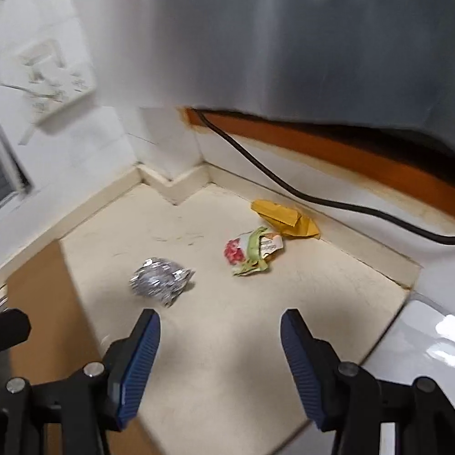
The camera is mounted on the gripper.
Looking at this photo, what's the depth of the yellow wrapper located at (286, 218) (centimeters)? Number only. 30.7
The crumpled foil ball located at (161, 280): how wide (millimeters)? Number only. 63
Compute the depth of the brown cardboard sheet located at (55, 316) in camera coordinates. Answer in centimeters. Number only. 36.0
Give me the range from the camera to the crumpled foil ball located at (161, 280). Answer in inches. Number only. 12.5
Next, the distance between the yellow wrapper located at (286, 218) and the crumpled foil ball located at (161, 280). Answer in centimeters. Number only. 16.0
